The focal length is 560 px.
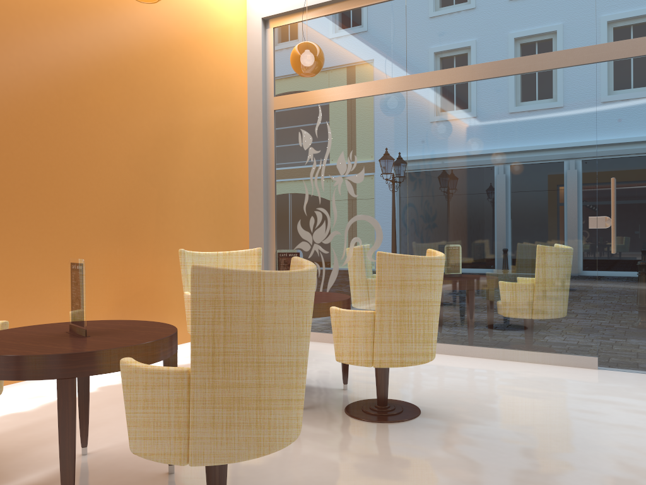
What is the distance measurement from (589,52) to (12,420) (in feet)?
16.3

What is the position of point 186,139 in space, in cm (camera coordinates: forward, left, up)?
(538, 131, 99)

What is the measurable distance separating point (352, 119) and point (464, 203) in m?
1.45

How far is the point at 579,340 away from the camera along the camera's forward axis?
464 cm

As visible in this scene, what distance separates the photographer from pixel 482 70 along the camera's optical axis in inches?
197

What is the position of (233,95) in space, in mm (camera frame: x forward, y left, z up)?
(5993, 963, 1571)

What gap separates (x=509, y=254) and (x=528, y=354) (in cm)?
87

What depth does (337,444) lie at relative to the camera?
2.97 metres

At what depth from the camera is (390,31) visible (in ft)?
17.9

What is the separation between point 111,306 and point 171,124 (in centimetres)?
177

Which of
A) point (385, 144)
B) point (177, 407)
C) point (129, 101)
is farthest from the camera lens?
point (385, 144)

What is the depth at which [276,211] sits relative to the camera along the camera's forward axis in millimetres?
6142

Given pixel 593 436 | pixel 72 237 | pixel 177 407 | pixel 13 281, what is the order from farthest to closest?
pixel 72 237, pixel 13 281, pixel 593 436, pixel 177 407

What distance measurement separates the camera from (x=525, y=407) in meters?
3.59

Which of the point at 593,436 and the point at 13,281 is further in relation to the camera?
the point at 13,281

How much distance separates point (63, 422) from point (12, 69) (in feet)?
9.46

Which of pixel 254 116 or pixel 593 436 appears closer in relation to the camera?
pixel 593 436

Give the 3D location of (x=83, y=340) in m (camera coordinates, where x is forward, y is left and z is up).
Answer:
(2.34, 1.00, -0.41)

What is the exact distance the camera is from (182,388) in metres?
1.81

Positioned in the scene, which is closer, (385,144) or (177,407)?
(177,407)

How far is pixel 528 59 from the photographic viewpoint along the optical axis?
4802 millimetres

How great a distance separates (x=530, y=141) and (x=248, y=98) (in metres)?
3.04

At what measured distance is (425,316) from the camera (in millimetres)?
3256
